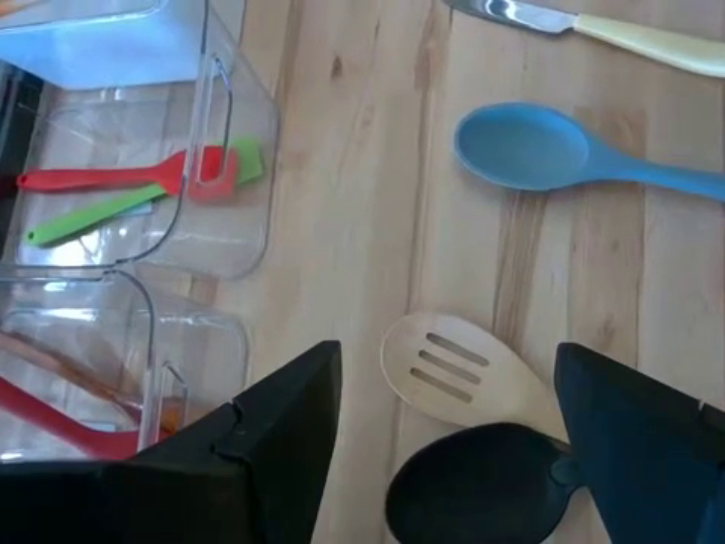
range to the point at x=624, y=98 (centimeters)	30.0
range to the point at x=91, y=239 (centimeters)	40.6
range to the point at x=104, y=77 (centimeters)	41.5
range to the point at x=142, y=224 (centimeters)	39.5
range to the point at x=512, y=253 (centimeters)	30.4
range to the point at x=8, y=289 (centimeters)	42.2
